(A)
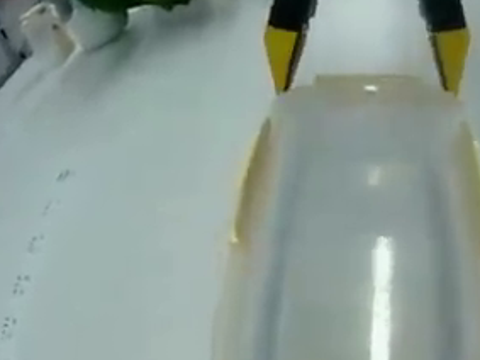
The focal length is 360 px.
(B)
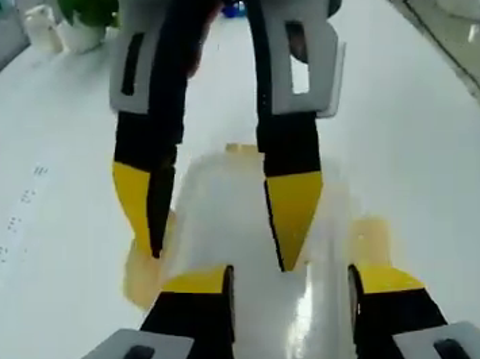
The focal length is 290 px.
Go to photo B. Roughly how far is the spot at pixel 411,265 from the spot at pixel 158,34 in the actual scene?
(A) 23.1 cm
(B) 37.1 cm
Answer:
(A)
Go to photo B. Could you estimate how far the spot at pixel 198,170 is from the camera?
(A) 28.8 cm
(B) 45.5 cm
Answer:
(A)
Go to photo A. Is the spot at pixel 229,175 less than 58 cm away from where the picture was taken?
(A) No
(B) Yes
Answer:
(B)
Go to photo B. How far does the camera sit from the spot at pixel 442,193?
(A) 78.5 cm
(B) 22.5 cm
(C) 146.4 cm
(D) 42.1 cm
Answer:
(B)
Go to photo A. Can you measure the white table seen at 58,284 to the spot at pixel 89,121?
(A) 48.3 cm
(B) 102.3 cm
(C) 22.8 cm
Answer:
(C)
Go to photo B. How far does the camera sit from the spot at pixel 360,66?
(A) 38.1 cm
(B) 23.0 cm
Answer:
(A)
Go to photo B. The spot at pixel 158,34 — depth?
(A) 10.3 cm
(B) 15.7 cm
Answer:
(A)
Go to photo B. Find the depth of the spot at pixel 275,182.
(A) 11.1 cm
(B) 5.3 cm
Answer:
(A)
